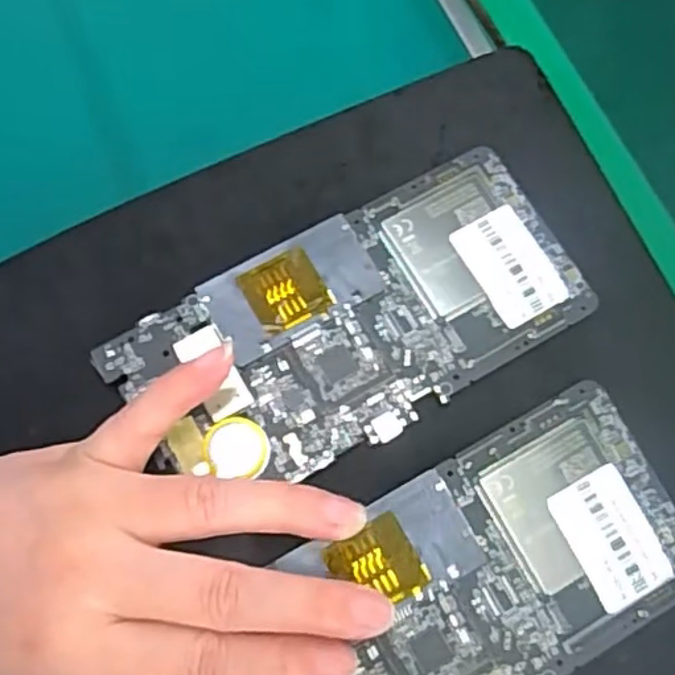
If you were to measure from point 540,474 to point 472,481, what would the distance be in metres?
0.021

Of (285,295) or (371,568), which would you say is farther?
(285,295)

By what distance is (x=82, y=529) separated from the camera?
0.212 m

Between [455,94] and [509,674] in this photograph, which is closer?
[509,674]

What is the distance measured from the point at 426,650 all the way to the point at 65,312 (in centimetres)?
16.5

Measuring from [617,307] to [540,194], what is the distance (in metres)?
0.048

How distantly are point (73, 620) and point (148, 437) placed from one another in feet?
0.172

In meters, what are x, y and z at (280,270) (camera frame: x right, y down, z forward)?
(-0.019, -0.023, 0.257)

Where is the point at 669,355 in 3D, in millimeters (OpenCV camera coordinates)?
(114, 6, 261)

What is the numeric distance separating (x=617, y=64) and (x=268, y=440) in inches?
8.65

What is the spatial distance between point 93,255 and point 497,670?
0.631ft

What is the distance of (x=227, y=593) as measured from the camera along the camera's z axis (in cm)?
21.0

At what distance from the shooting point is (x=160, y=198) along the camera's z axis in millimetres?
274

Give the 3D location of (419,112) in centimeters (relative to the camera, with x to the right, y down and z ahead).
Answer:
(3.0, -8.3, 28.1)

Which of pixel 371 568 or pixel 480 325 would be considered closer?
pixel 371 568

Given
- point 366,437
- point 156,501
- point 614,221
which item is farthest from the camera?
point 614,221

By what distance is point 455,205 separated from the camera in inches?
10.47

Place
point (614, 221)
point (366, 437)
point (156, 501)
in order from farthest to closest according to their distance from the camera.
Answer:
point (614, 221), point (366, 437), point (156, 501)

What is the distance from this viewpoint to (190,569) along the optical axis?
0.693 ft

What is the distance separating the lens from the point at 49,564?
0.673 feet

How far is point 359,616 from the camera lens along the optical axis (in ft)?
0.710

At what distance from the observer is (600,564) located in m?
0.235

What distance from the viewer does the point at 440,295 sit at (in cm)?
25.9
